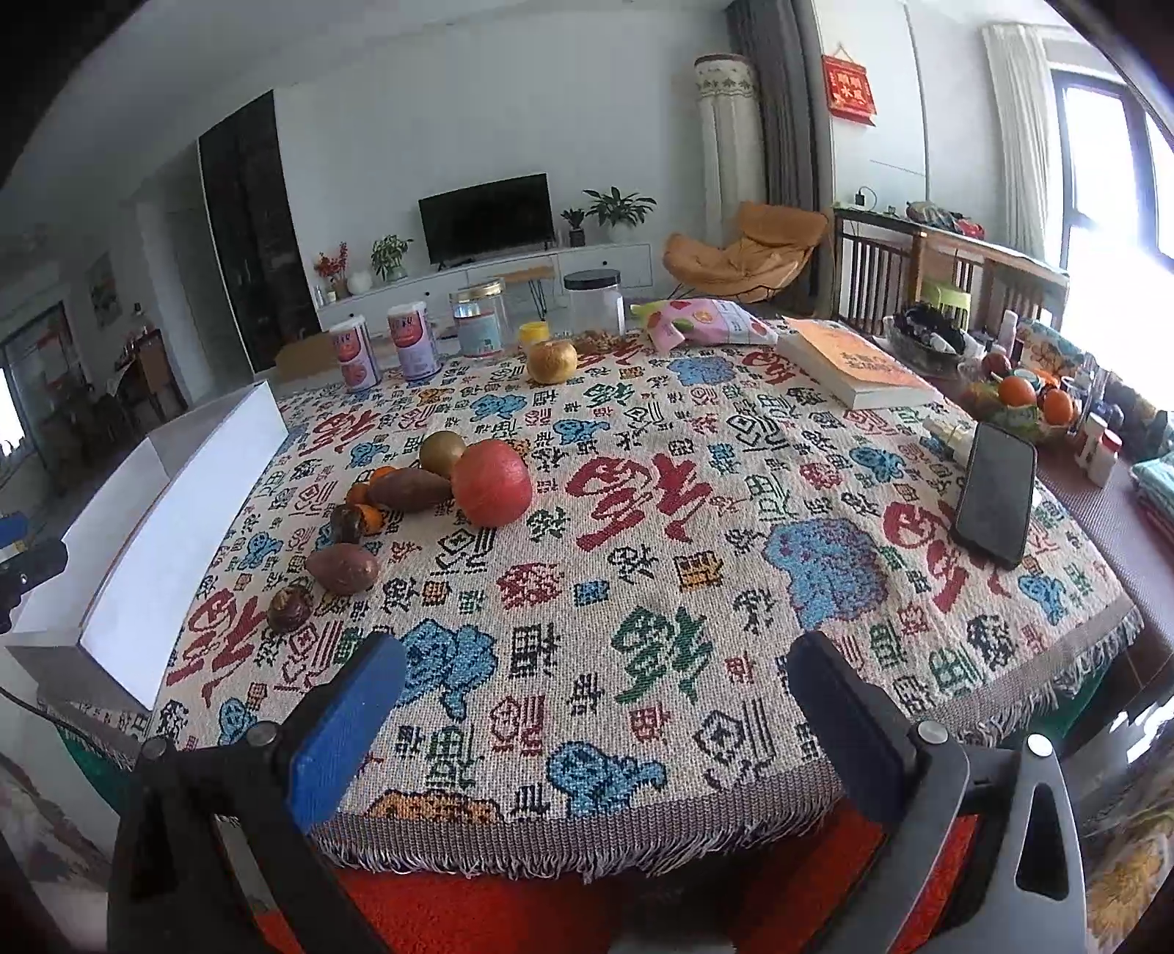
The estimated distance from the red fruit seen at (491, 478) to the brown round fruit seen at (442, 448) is 10.7 cm.
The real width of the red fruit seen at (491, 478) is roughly 5.9 cm.
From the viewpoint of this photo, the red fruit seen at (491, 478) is 32.8 cm away.
